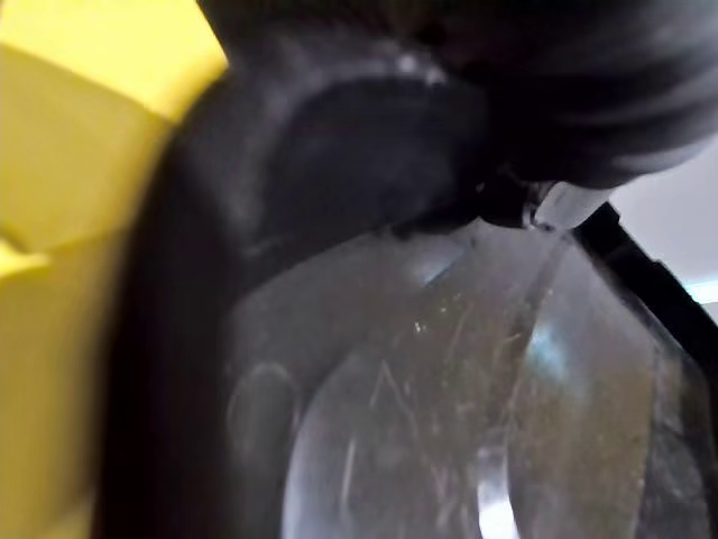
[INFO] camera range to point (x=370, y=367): 0.073 m
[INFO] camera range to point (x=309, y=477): 0.060 m
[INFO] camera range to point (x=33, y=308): 0.038 m
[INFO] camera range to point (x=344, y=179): 0.063 m
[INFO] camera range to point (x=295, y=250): 0.063 m
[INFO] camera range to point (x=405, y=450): 0.080 m
